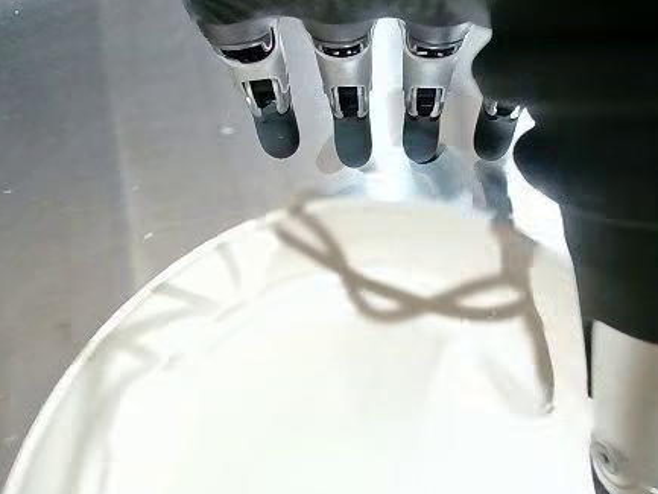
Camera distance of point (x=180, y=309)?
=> 7.8 inches.
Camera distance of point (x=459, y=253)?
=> 6.9 inches.
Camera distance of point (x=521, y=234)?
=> 6.8 inches.
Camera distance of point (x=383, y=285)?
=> 7.2 inches.
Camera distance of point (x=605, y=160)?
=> 2.4 inches.
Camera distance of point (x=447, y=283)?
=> 6.9 inches.
